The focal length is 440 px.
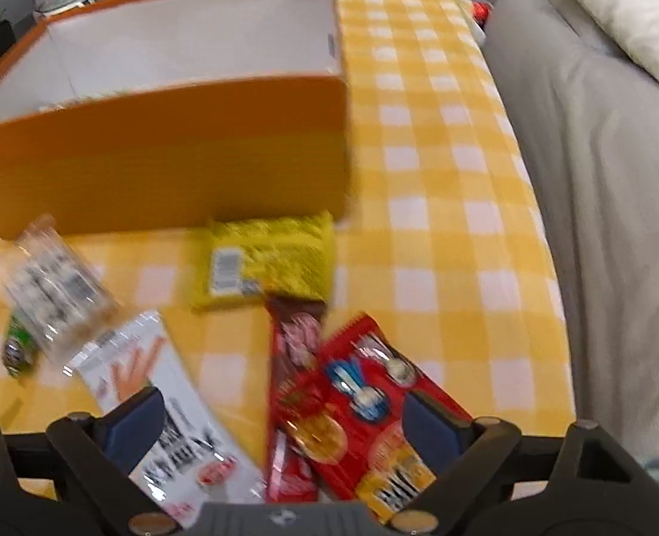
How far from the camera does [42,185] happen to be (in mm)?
259

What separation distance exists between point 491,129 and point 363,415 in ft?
0.953

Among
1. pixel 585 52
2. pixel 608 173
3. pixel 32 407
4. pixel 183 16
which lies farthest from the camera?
pixel 585 52

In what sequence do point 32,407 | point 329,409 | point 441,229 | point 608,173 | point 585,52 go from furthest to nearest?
point 585,52
point 608,173
point 441,229
point 32,407
point 329,409

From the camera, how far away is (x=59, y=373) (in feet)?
0.790

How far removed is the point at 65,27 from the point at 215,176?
0.286 m

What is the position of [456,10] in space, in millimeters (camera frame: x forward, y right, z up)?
(558, 194, 375)

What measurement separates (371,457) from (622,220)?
0.391m

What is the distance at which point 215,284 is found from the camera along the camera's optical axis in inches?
10.36

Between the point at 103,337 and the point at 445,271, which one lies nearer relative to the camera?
the point at 103,337

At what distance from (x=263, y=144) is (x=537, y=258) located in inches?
7.78

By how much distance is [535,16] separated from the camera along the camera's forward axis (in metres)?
0.646

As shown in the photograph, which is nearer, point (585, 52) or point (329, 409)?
point (329, 409)

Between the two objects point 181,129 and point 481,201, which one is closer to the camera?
point 181,129

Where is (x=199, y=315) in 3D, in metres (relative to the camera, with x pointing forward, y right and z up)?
(0.265, -0.079, -0.029)

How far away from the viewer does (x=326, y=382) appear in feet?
0.697

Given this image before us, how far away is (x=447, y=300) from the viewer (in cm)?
27.0

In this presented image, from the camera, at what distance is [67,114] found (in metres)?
0.217

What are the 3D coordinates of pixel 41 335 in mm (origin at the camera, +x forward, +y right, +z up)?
(232, -176, -40)

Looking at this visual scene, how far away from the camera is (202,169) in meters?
0.261

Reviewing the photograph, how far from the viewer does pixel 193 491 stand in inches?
7.68

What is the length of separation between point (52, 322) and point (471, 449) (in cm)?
25.2

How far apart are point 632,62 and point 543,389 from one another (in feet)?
1.897
